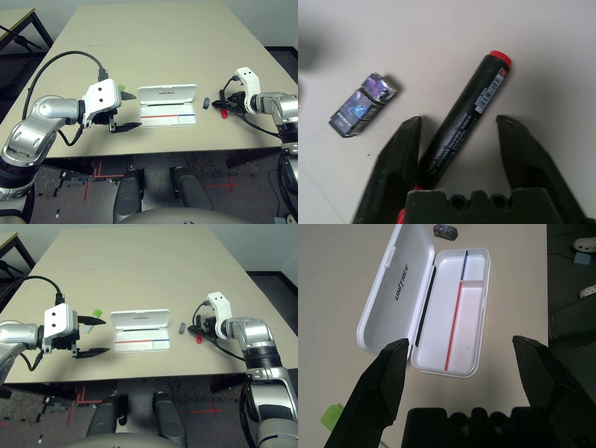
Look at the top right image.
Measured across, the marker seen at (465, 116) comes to 1.7 cm.
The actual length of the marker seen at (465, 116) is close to 9.4 cm.
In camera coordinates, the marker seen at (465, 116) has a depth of 10.9 cm.
